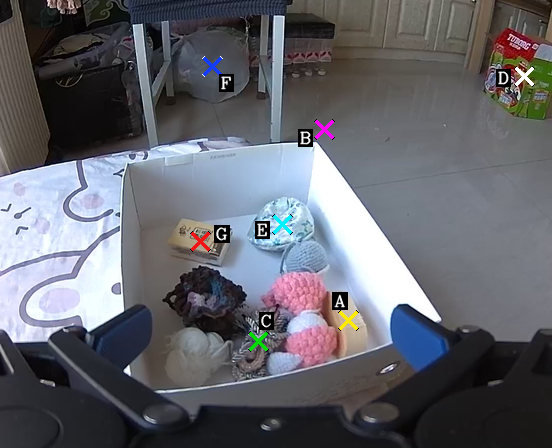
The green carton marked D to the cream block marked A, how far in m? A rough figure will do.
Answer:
~1.51 meters.
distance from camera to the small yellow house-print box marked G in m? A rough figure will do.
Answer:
~0.47 meters.
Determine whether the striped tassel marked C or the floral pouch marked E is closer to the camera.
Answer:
The striped tassel.
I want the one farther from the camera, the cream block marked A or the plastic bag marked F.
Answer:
The plastic bag.
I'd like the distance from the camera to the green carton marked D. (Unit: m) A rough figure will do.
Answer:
~1.23 meters.
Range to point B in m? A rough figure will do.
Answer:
~1.12 meters.
